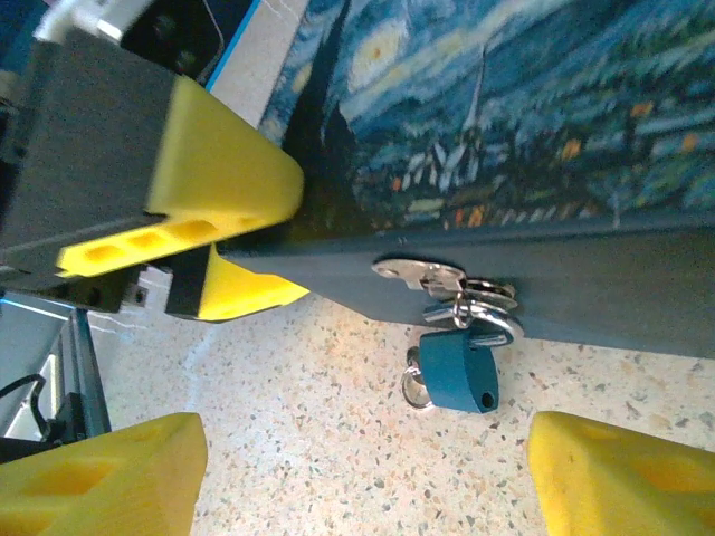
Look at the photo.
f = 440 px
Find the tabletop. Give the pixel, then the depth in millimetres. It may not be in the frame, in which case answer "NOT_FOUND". x=279, y=436, 202 mm
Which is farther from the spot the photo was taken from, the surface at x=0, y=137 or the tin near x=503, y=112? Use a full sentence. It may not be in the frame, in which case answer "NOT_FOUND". Looking at the surface at x=0, y=137 and the tin near x=503, y=112, the one further back is the surface at x=0, y=137.
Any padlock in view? Yes
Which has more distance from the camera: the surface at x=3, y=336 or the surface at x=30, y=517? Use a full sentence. Checking the surface at x=30, y=517 against the surface at x=3, y=336, the farther from the camera turns out to be the surface at x=3, y=336.
